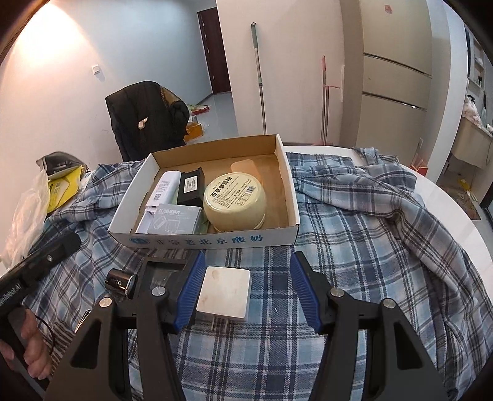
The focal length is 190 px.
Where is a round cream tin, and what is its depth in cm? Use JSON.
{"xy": [236, 200], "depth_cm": 19.8}
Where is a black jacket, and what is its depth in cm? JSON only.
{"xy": [145, 120], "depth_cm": 115.3}
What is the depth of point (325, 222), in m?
0.225
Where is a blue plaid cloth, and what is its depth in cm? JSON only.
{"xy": [370, 247], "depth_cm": 18.7}
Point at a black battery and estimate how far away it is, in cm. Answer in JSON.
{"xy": [191, 185], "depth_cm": 25.4}
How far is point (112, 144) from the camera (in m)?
1.543
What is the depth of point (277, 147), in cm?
29.5
